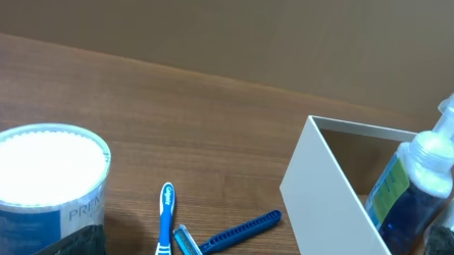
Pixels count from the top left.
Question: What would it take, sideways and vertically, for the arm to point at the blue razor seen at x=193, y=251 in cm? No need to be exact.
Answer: left 6 / down 14

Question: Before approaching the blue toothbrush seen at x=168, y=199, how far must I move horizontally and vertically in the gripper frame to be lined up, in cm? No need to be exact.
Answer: left 10 / down 13

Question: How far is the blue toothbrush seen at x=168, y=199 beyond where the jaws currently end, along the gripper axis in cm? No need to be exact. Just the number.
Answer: 18

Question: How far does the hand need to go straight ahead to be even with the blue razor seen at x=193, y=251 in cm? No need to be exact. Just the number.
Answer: 13

